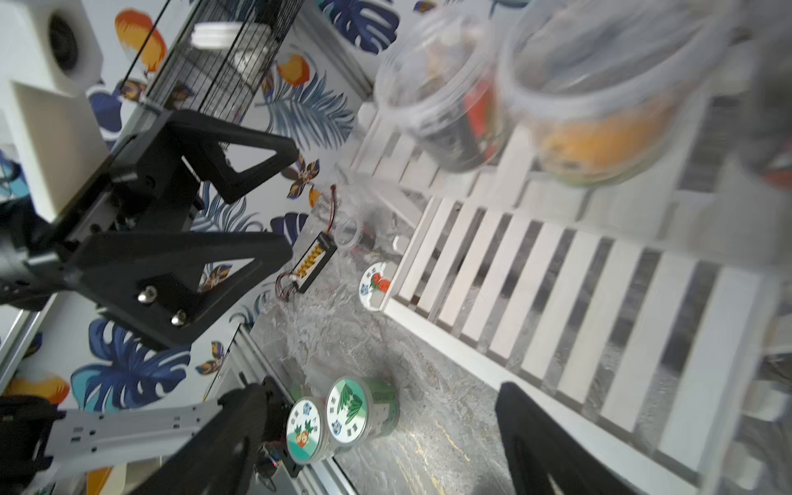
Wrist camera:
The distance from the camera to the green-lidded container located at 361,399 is 394 mm.
